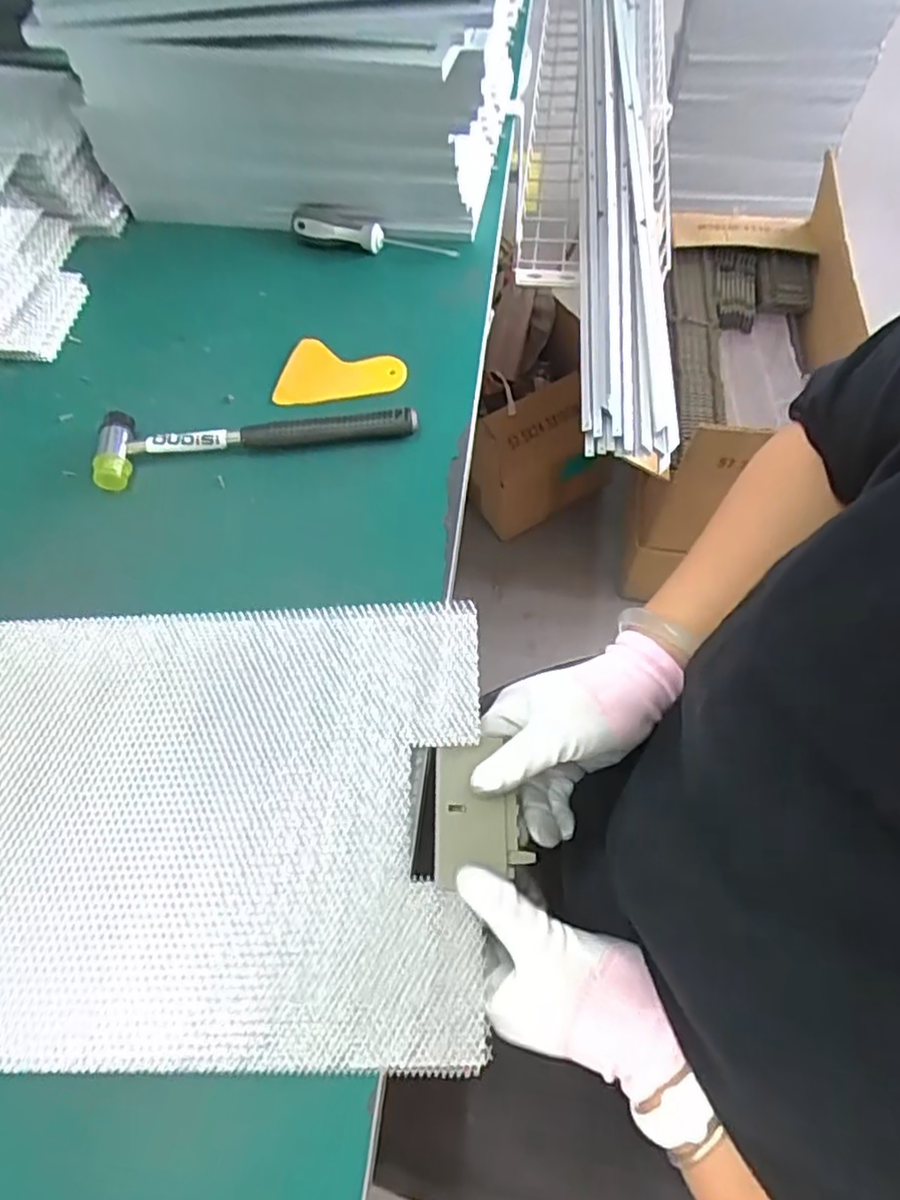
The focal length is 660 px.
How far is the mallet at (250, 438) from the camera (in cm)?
50.7
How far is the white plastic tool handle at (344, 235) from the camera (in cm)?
59.7
